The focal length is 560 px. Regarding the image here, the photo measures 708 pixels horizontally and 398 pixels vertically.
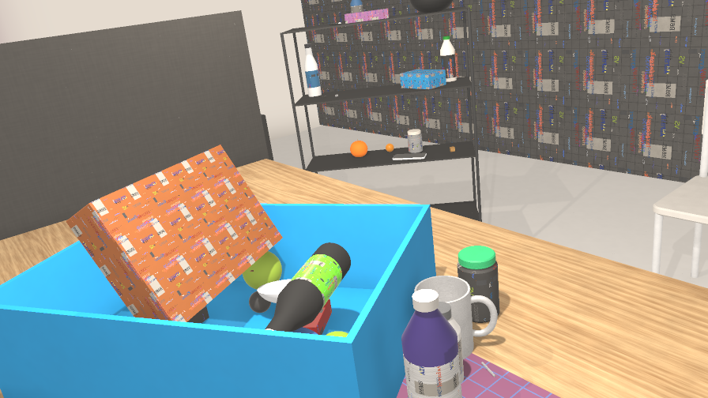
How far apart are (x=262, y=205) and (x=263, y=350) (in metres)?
0.44

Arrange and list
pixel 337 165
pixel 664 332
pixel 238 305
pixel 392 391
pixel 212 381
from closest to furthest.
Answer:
1. pixel 212 381
2. pixel 392 391
3. pixel 664 332
4. pixel 238 305
5. pixel 337 165

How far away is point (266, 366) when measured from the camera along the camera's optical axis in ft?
2.16

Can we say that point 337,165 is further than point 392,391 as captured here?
Yes

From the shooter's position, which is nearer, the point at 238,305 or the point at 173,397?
the point at 173,397

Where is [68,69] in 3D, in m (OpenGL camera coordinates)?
(-0.811, 0.367, -1.595)

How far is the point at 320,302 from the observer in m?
0.77

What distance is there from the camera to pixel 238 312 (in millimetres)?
1027

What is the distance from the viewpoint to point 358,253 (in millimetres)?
1024

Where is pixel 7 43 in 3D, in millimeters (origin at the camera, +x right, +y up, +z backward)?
(-922, 413, -1495)

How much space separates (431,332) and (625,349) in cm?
34.3

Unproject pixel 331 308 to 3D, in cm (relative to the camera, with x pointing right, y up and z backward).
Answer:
(-3.9, -19.1, -98.3)

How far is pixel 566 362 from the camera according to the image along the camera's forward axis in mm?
787

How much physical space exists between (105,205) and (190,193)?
0.515 feet

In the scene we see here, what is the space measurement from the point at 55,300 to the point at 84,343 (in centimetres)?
24.0

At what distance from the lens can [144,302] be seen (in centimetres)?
74.9

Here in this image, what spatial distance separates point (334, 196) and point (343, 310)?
0.61 m

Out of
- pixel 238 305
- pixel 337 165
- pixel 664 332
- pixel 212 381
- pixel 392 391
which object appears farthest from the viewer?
pixel 337 165

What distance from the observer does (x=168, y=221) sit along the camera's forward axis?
818mm

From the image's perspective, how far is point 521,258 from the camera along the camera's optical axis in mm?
1088

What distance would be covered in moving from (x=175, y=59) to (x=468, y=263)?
50.63 inches

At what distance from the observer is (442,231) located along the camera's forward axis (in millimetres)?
1251
